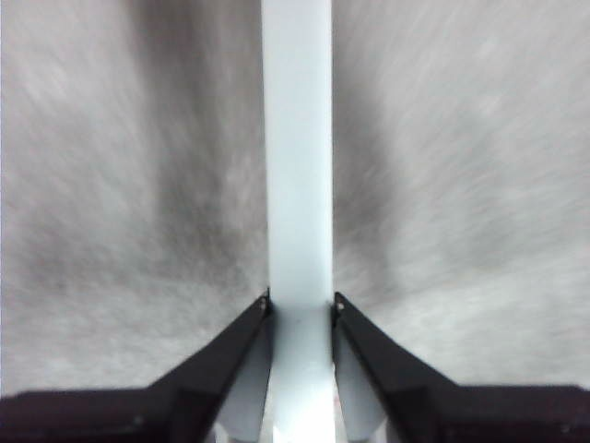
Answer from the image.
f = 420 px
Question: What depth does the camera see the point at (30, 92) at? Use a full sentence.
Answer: The photo places the point at (30, 92) at a depth of 0.153 m.

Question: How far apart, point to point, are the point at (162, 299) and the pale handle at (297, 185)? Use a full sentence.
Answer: The 3D distance between the point at (162, 299) and the pale handle at (297, 185) comes to 0.080 m.

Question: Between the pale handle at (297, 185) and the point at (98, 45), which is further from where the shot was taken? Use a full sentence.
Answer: Between the pale handle at (297, 185) and the point at (98, 45), the one that lies farther from the camera is the point at (98, 45).

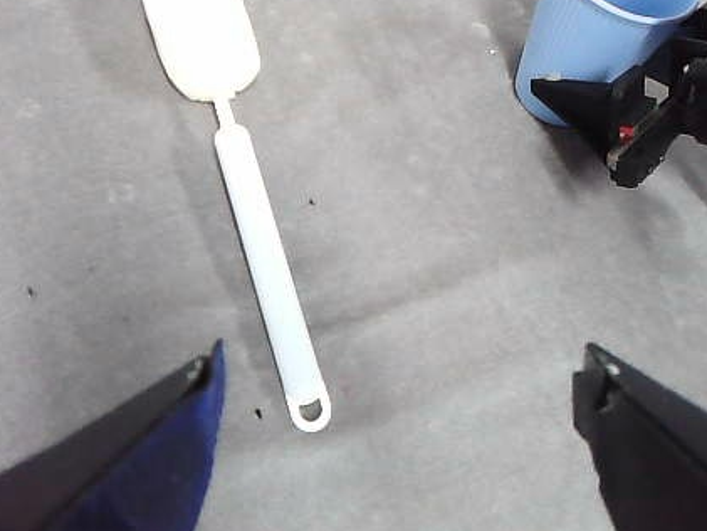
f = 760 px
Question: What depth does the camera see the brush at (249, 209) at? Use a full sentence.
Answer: The photo places the brush at (249, 209) at a depth of 0.393 m.

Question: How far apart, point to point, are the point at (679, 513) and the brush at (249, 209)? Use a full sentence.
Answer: The 3D distance between the point at (679, 513) and the brush at (249, 209) comes to 0.317 m.

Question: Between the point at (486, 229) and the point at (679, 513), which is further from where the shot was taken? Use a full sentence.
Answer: Between the point at (486, 229) and the point at (679, 513), the one that lies farther from the camera is the point at (486, 229).

